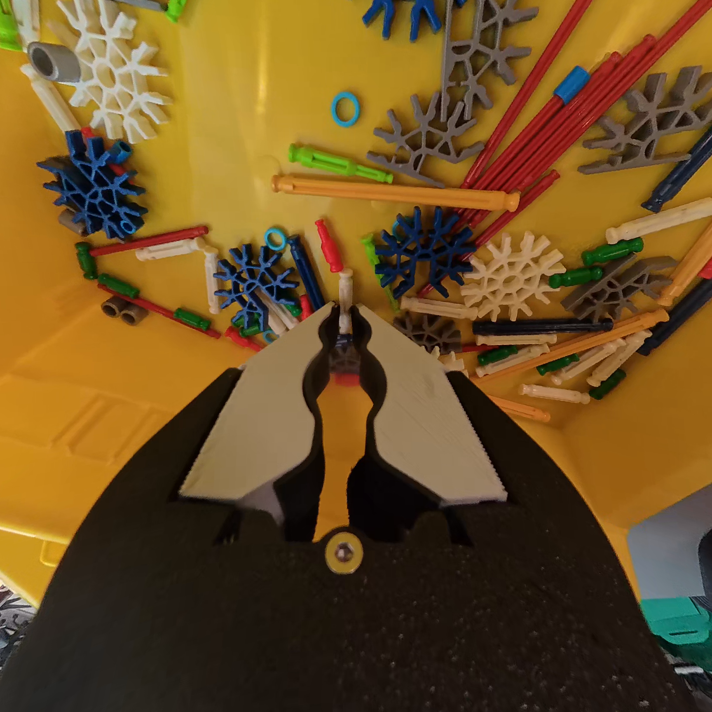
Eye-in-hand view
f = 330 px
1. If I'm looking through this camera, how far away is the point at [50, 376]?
14 cm
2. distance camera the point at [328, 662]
4 cm
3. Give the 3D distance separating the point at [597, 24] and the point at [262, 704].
16 cm
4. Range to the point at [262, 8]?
9 cm
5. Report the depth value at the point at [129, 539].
6 cm
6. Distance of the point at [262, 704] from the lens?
4 cm
